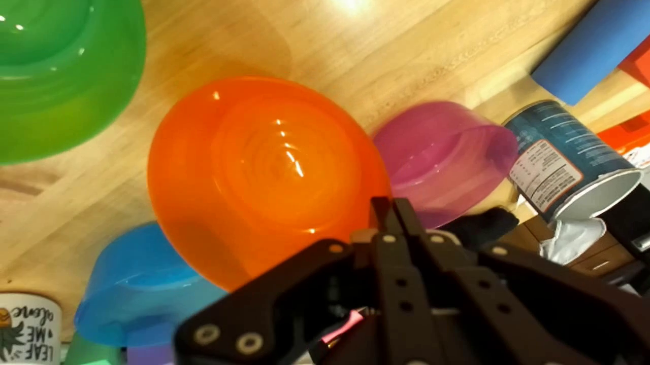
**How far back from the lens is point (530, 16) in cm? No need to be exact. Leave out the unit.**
24

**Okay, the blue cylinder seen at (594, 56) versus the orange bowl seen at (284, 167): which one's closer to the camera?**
orange bowl

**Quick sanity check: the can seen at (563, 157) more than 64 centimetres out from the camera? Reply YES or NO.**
NO

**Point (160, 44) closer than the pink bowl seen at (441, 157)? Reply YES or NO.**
YES

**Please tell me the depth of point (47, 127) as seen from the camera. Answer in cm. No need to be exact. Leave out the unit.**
17

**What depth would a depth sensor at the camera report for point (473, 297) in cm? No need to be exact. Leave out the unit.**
9

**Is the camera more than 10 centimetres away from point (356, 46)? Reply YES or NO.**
YES

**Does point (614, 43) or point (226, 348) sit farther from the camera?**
point (614, 43)

